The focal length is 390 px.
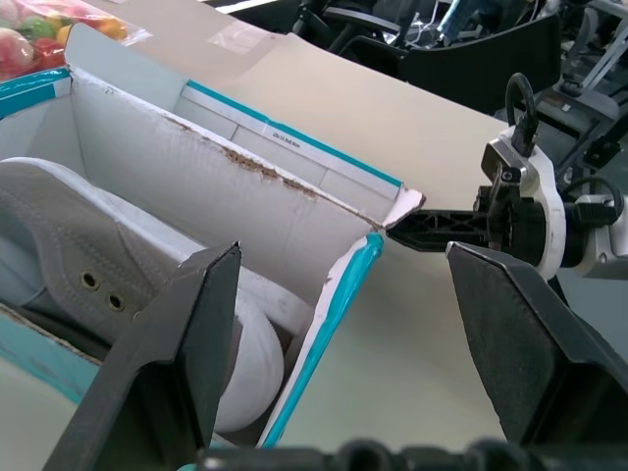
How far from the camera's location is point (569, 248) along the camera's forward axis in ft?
0.83

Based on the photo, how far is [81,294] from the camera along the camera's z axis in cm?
15.5

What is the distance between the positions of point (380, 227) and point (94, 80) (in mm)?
199

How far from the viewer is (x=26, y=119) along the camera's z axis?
0.742ft

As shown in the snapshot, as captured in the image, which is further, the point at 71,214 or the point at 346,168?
the point at 346,168

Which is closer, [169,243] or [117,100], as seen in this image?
[169,243]

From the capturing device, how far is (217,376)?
7.8 cm

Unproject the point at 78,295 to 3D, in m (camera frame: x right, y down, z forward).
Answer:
(-0.095, 0.024, 0.154)

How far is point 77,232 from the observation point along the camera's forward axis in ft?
0.52

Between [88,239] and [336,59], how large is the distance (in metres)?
0.55

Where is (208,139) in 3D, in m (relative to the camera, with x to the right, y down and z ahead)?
(-0.059, -0.055, 0.217)

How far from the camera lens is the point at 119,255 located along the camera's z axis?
0.533 ft

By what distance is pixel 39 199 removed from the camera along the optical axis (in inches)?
6.21

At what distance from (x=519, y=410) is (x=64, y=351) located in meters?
0.15

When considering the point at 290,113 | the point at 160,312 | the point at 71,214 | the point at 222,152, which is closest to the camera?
the point at 160,312

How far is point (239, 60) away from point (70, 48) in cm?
29.4

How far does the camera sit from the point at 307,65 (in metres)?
0.56

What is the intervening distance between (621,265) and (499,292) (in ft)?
0.77

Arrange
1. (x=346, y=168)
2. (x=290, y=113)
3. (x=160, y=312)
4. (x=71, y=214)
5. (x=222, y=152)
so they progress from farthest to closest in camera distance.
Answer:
(x=290, y=113) > (x=346, y=168) > (x=222, y=152) > (x=71, y=214) > (x=160, y=312)

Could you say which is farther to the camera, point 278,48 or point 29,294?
point 278,48

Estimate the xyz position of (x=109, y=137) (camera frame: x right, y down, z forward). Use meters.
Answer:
(-0.133, -0.065, 0.250)

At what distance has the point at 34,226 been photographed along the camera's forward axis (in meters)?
0.15

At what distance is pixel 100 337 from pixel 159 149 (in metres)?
0.12
